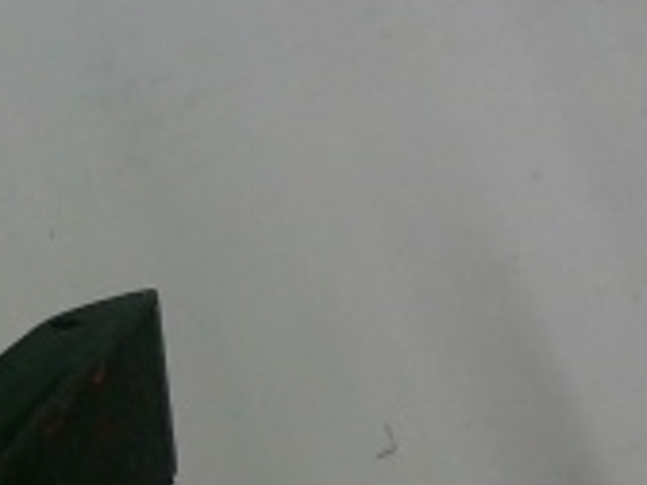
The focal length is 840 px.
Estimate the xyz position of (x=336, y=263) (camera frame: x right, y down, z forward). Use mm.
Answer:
(5, 6, 232)

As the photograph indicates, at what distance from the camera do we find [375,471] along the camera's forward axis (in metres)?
0.218

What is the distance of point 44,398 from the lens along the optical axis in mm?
75

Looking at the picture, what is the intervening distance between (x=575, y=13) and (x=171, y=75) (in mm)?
117

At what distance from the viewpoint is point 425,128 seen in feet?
0.766

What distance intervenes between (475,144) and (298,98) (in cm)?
5.2

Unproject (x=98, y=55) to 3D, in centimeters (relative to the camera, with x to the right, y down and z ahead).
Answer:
(-6.4, -5.4, 25.9)

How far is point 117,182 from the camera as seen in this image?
25.1 centimetres

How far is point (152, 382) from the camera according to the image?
0.097 meters

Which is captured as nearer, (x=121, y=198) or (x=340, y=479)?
(x=340, y=479)

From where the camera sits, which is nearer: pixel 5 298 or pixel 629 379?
pixel 629 379

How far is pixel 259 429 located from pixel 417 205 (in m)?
0.074

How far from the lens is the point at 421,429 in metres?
0.218

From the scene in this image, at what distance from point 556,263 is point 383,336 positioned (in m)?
0.050

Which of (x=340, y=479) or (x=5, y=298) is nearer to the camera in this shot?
(x=340, y=479)

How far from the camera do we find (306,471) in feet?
0.730

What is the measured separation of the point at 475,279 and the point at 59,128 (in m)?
0.128

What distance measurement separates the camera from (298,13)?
248 millimetres

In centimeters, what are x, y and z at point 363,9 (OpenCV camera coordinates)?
(1.3, -6.7, 24.4)

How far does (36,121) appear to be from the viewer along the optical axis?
0.852ft

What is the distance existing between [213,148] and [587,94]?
0.106 metres
